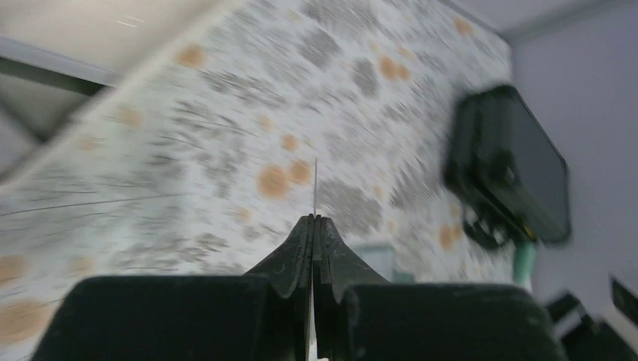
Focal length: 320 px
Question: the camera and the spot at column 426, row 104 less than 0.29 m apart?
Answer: no

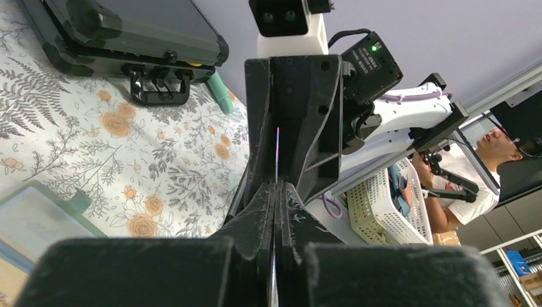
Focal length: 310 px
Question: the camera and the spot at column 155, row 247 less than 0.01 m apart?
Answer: no

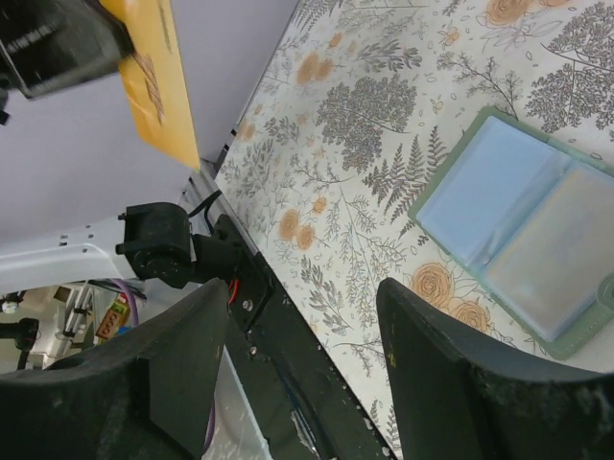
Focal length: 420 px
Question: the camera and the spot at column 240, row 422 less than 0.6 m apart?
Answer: yes

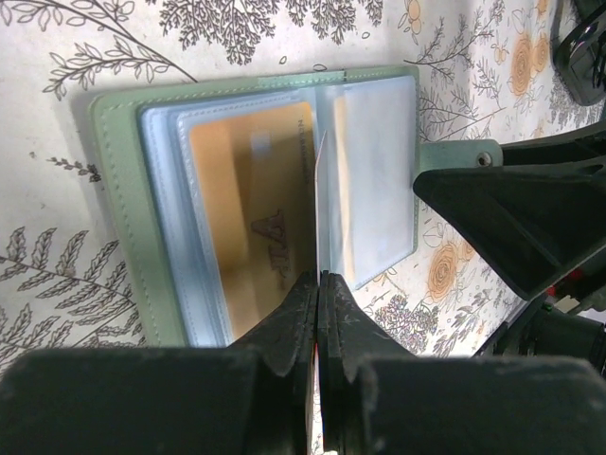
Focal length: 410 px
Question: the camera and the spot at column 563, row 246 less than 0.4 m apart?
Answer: yes

